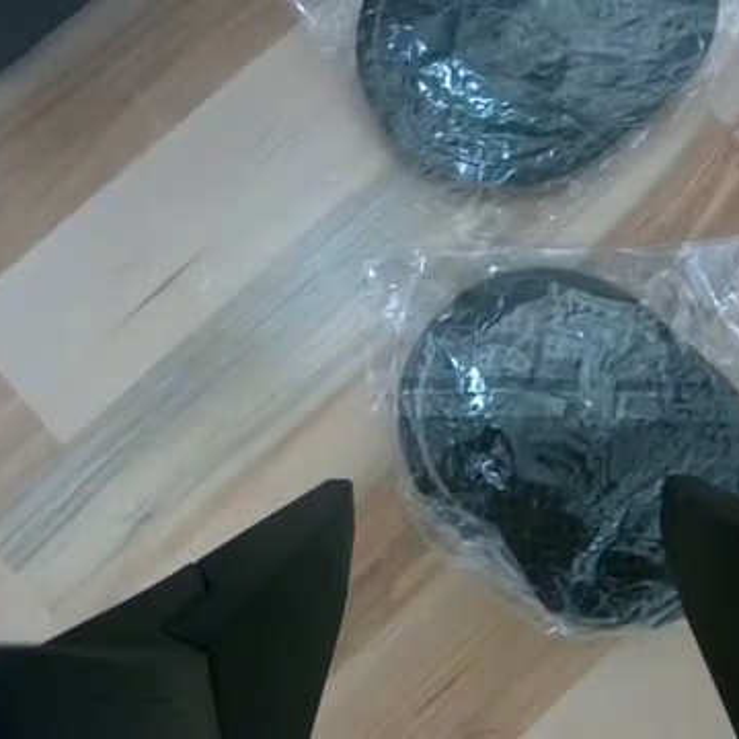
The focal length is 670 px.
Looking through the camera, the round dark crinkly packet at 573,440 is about 17 centimeters away.
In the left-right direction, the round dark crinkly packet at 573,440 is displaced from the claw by 2 centimeters to the right.
